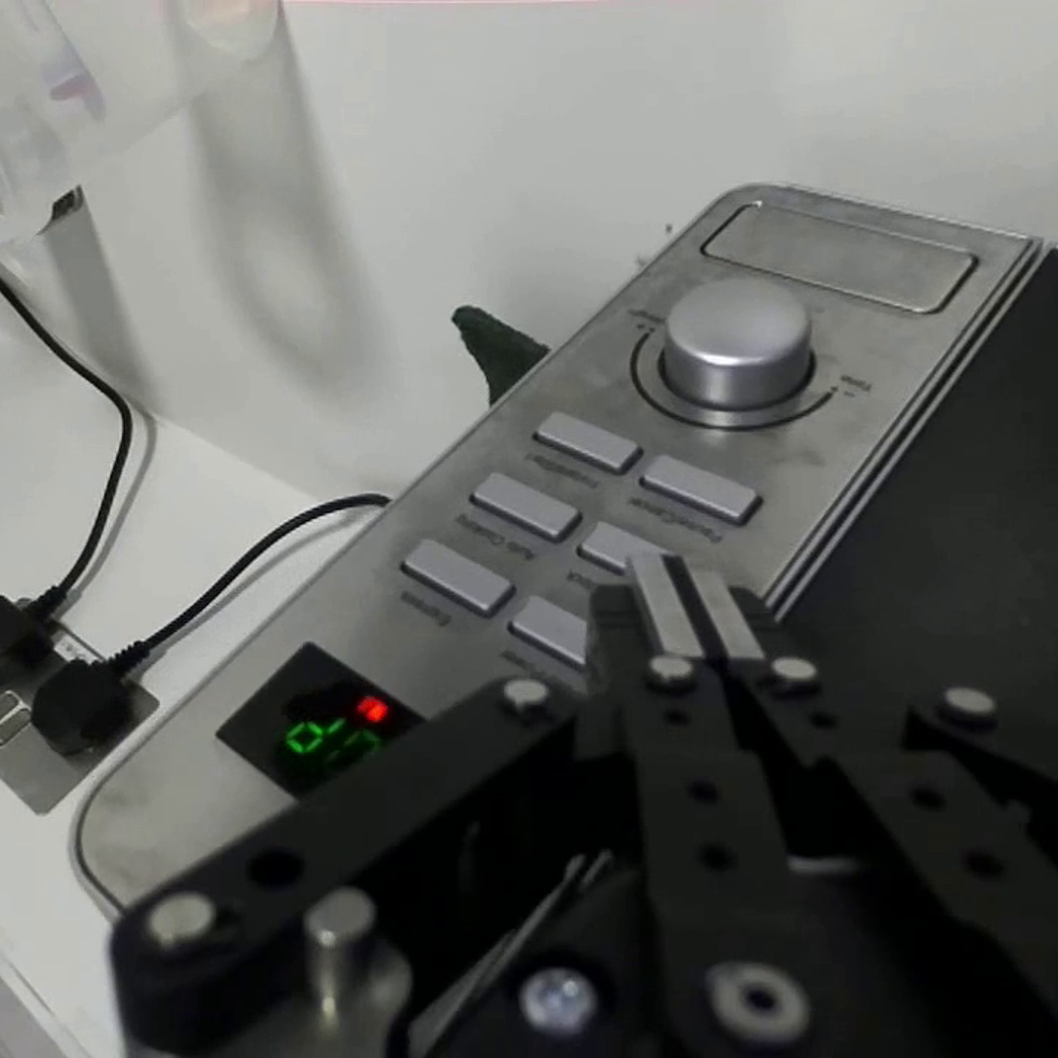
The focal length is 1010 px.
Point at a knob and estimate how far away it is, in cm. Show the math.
Pixel: (736, 347)
Edge pixels: (661, 344), (811, 344)
Span in pixels = 811 − 661 = 150 px
Real span ≈ 3.1 cm
Depth = focal length × real span ÷ span in pixels = 1010 × 3.1 ÷ 150 = 20.9 cm
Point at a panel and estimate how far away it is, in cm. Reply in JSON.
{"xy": [833, 235], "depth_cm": 24.9}
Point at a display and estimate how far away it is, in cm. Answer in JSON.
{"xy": [310, 726], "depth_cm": 17.7}
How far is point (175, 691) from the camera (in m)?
0.58
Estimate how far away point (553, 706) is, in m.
0.12
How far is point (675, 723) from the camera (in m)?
0.12
